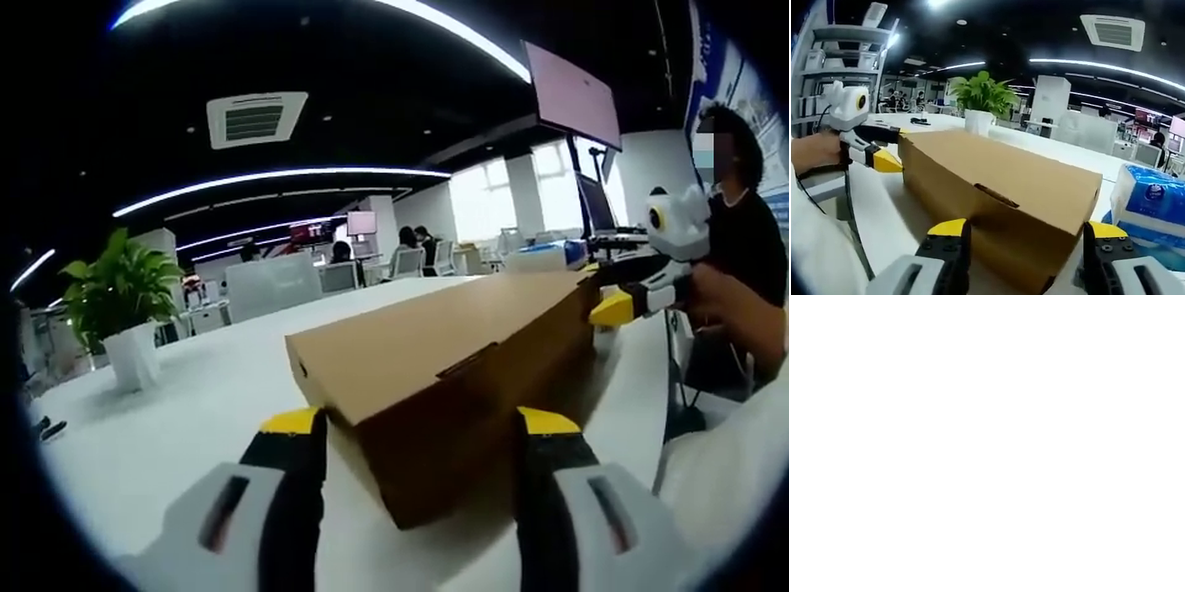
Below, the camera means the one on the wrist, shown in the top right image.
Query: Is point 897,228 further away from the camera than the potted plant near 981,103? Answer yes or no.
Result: No
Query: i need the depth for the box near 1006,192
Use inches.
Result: 4.3 inches
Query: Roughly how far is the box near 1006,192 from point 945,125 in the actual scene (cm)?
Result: 100.8 centimeters
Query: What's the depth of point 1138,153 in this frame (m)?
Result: 1.594 meters
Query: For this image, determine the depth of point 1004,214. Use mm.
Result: 98 millimeters
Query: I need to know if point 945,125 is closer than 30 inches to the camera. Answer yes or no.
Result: No
